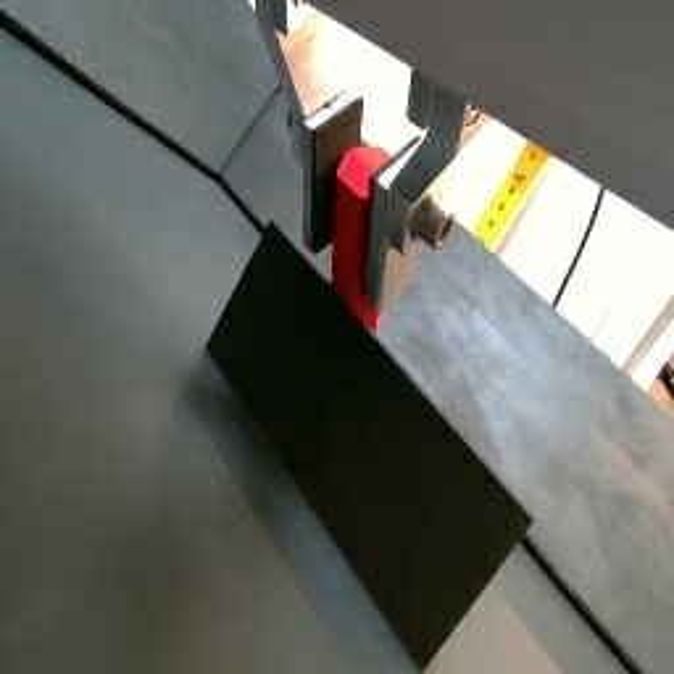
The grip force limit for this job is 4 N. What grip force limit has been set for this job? The grip force limit is set to 4 N.
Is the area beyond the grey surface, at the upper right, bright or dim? Very bright, nearly washed out
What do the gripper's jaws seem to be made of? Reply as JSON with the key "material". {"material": "metal"}
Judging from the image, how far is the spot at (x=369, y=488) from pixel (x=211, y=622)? 63 mm
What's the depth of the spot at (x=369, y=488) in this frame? 135 mm
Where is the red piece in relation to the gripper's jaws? Between the two jaws
